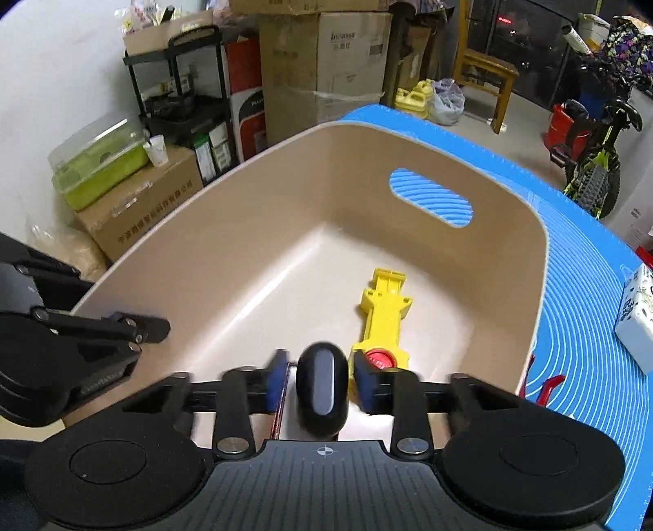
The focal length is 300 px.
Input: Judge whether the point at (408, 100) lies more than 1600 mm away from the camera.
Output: no
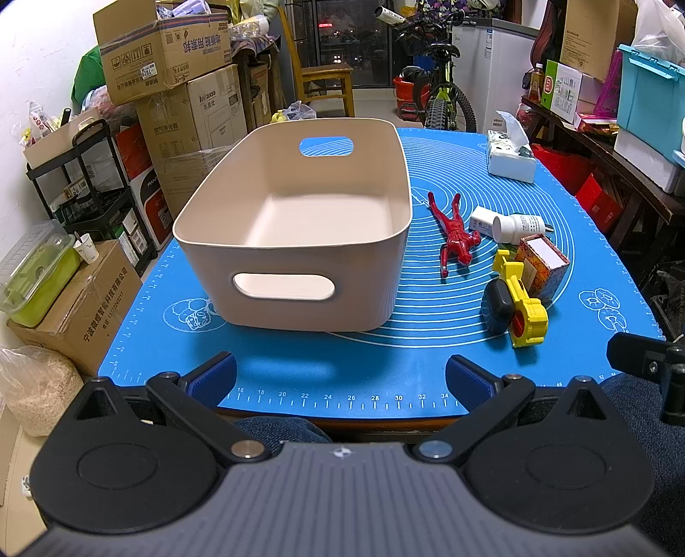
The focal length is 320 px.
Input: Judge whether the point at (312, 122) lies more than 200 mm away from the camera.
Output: yes
